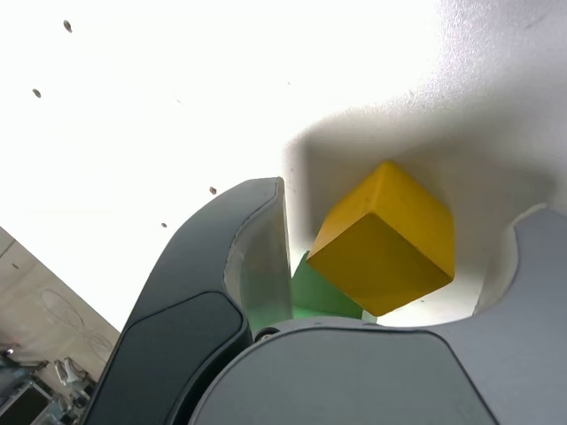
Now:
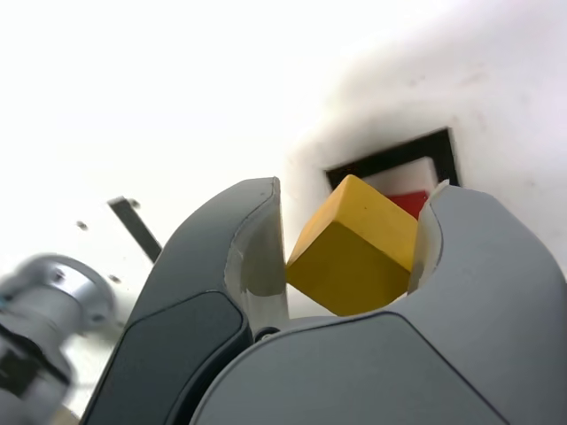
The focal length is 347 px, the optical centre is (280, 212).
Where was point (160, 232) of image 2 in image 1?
out of view
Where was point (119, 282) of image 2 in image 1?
out of view
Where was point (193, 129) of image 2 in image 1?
out of view
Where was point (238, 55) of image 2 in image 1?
out of view
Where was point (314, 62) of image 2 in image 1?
out of view
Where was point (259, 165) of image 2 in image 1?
out of view
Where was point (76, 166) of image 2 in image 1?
out of view
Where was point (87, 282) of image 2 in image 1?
out of view
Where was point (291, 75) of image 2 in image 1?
out of view
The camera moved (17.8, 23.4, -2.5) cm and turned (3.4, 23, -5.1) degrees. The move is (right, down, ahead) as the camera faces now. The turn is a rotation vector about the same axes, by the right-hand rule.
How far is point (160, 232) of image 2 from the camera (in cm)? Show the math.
In image 1: out of view, so can't triangulate
Depth: about 32.2 cm
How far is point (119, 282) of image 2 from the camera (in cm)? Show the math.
In image 1: out of view, so can't triangulate
Depth: about 36.0 cm
